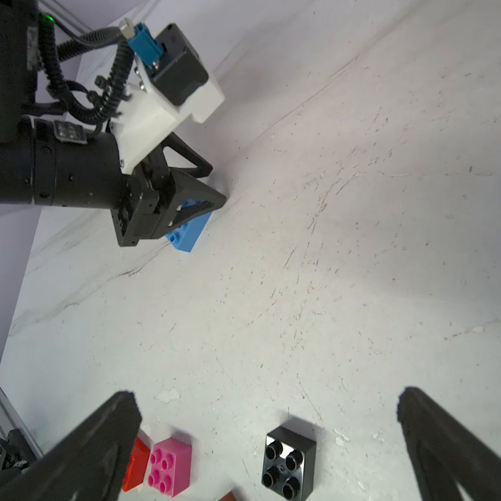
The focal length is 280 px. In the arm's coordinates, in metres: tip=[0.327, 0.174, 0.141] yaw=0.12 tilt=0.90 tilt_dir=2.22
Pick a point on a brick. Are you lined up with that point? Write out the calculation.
Brick: at (191, 232)
Where the gripper would land if lowered vertically: (362, 368)
Gap right in the image ≈ -0.164 m
Gap up in the image ≈ 0.116 m
Image right, in the arm's axes = (cos(yaw), sin(yaw)) = (cos(0.12), sin(0.12)) = (0.993, 0.120)
Image up, in the arm's axes = (-sin(yaw), cos(yaw)) = (-0.120, 0.993)
Move = gap right × image right + gap up × image up = -0.164 × (0.993, 0.120) + 0.116 × (-0.120, 0.993) = (-0.177, 0.096) m
Target = tip + move = (0.327, 0.174) + (-0.177, 0.096) = (0.150, 0.270) m
Length of the move = √((-0.177)² + 0.096²) = 0.201 m
Lined up (within 0.02 m)? 0.201 ≥ 0.02, so no
